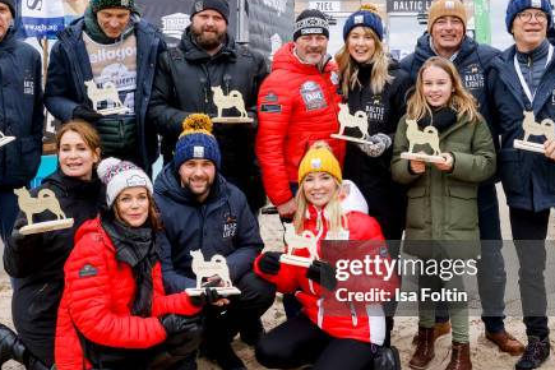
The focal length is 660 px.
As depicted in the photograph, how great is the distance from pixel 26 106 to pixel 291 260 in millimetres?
1576

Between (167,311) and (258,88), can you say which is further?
(258,88)

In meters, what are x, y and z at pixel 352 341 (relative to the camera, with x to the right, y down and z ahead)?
(0.36, 0.74, 3.15)

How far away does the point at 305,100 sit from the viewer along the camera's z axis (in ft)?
11.6

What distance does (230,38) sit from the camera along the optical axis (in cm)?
370

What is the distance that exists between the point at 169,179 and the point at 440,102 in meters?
1.39

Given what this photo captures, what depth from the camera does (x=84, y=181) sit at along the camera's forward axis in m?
3.10

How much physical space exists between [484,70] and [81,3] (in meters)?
3.76

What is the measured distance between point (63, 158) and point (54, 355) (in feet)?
3.14

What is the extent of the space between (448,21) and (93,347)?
2.36m

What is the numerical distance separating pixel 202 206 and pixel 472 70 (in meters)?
1.57

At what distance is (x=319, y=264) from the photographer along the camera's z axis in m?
2.94

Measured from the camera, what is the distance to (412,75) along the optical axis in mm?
3651

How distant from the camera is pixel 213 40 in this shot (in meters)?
3.58

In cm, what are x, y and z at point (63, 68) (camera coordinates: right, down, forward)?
(-115, -62, 351)

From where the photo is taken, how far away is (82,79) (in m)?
3.48

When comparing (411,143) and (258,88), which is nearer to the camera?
(411,143)

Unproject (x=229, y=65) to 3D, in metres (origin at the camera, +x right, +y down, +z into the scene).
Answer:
(-0.27, -0.66, 3.66)

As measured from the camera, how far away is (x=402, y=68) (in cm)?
370

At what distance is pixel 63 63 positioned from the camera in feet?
11.5
